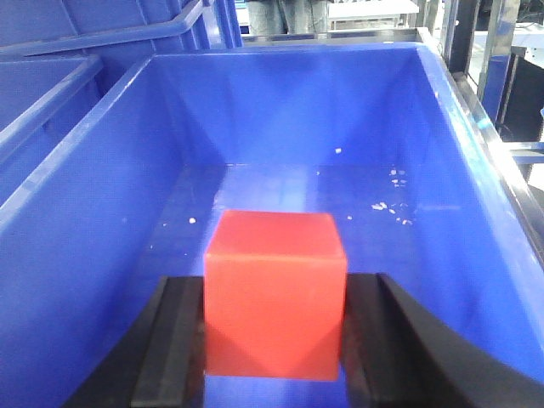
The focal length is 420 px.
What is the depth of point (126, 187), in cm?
44.8
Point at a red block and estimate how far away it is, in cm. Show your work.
Position in the image: (274, 265)
Edge pixels: (204, 292), (344, 297)
Span in pixels = sqrt((344 - 204)^2 + (297 - 292)^2) = 140 px
Physical span: about 3.5 cm
Distance = focal length * physical span / span in pixels = 420 * 3.5 / 140 = 10.5 cm
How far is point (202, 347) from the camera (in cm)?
10.3
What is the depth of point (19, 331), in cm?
29.7
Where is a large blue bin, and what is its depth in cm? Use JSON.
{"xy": [355, 133], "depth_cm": 55.8}
